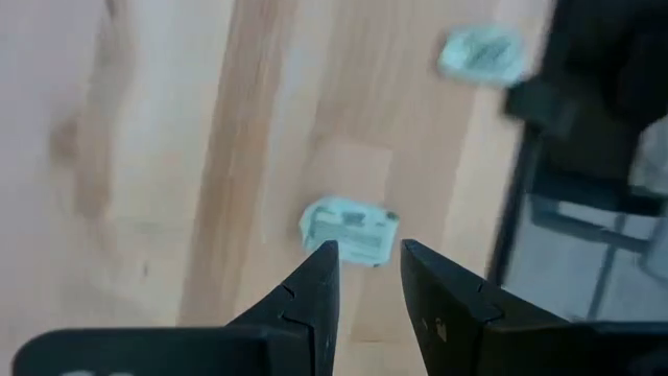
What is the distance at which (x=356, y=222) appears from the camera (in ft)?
0.594

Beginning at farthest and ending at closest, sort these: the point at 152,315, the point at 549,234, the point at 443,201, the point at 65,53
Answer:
1. the point at 549,234
2. the point at 443,201
3. the point at 152,315
4. the point at 65,53

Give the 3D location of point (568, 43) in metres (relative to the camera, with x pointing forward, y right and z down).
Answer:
(0.214, 0.148, -0.095)

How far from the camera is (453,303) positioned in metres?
0.069

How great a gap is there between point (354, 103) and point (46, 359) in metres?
0.155

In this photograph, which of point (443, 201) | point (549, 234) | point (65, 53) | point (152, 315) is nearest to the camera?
point (65, 53)

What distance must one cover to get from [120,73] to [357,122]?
4.17 inches

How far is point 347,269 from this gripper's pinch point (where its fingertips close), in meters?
0.079

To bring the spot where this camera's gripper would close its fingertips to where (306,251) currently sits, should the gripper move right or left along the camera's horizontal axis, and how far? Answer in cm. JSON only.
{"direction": "left", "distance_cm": 2.6}

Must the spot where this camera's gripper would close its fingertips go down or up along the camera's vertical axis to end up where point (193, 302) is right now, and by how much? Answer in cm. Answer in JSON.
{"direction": "down", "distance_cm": 3.3}

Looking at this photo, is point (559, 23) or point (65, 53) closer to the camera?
point (65, 53)

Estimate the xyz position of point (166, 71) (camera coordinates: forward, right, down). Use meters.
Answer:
(0.141, -0.071, -0.050)

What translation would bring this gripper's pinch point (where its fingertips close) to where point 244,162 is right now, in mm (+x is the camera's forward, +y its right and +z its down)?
(48, -53, -33)

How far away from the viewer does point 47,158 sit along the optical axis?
0.429 ft

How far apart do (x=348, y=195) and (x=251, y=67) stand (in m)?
0.078

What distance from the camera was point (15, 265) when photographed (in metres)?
0.132

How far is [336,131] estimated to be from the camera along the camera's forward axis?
0.170 meters

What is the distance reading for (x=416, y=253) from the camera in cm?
9.4

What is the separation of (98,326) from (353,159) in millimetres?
139

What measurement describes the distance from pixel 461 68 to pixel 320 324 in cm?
17.3

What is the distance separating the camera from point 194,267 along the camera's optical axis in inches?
6.16

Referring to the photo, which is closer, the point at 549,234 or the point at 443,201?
the point at 443,201

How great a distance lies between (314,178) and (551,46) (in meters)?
0.174

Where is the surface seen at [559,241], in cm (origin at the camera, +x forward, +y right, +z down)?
(24.4, 16.2, 3.7)

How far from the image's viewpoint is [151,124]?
142mm

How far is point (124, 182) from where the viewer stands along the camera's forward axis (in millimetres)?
141

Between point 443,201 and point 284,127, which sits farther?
point 443,201
